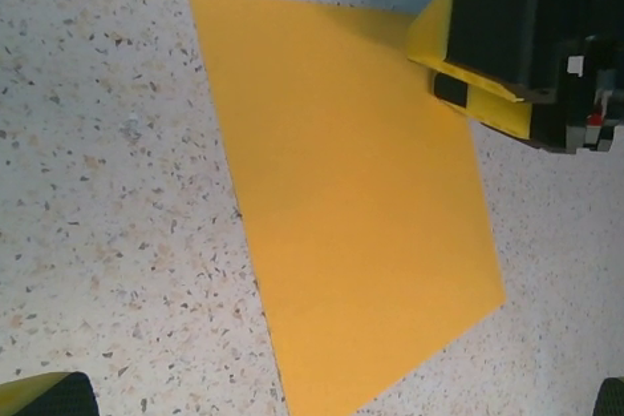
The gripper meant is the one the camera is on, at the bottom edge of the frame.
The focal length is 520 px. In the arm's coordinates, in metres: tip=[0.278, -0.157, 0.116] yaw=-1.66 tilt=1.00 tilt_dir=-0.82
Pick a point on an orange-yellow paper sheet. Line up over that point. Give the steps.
Orange-yellow paper sheet: at (355, 168)
Going straight down, the gripper lands at: (105, 361)
Offset right in the image ≈ 0.117 m
Offset up in the image ≈ 0.089 m
Image right, in the arm's axes = (cos(yaw), sin(yaw)) = (cos(-1.66), sin(-1.66)) = (-0.089, -0.996)
Image up, in the arm's axes = (-sin(yaw), cos(yaw)) = (0.996, -0.089)
Move = offset right × image right + offset up × image up = 0.117 × (-0.089, -0.996) + 0.089 × (0.996, -0.089) = (0.078, -0.124) m
New position = tip + move = (0.278, -0.157) + (0.078, -0.124) = (0.356, -0.281) m
Length of the move = √(0.078² + (-0.124)²) = 0.146 m
Lined up before the move (within 0.02 m)? 0.146 ≥ 0.02, so no
